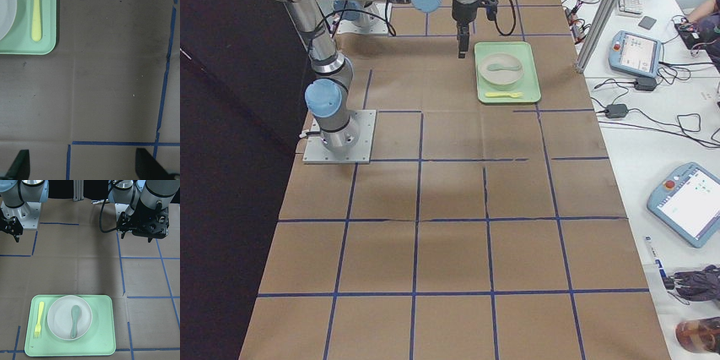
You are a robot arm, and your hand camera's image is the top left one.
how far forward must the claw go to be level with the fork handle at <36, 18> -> That'd be 26.2 centimeters.
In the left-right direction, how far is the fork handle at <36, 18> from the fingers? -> 8.7 centimeters left, approximately.
